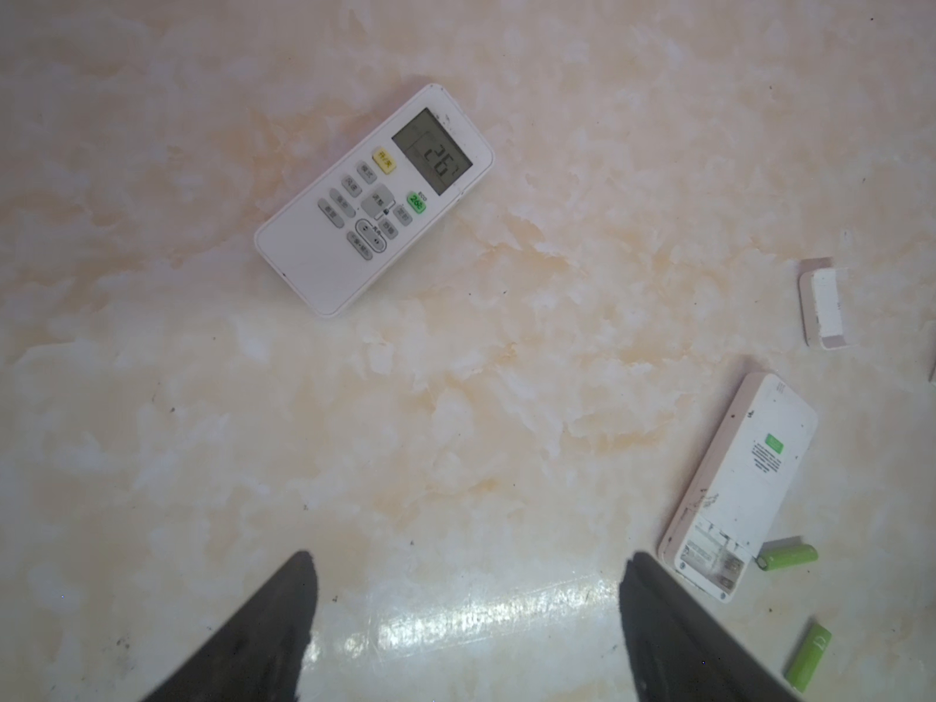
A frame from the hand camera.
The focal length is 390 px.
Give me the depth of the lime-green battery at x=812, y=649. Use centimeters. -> 27.1 centimeters
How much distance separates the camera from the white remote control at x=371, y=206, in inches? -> 8.1 inches
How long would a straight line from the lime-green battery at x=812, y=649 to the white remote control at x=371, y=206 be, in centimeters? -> 39.7 centimeters
